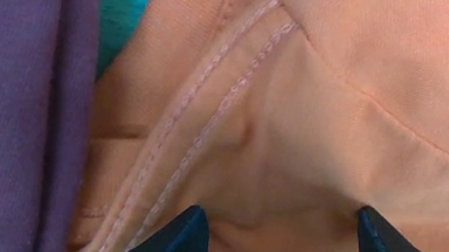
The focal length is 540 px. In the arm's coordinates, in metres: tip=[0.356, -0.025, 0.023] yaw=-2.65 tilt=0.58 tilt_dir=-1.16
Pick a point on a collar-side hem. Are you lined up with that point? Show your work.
Collar-side hem: at (271, 228)
Going straight down, the gripper lands at: (278, 214)
Offset right in the picture ≈ -0.001 m
Offset up in the picture ≈ -0.005 m
Picture right, in the arm's axes = (cos(yaw), sin(yaw)) = (cos(-2.65), sin(-2.65)) = (-0.882, -0.472)
Picture up, in the arm's axes = (-sin(yaw), cos(yaw)) = (0.472, -0.882)
Move = offset right * picture right + offset up * picture up = -0.001 * (-0.882, -0.472) + (-0.005) * (0.472, -0.882) = (-0.001, 0.005) m
Goal = tip + move = (0.356, -0.025) + (-0.001, 0.005) = (0.355, -0.020) m
Length of the move = sqrt((-0.001)^2 + 0.005^2) = 0.005 m
Lined up (within 0.02 m)? 0.005 < 0.02, so yes
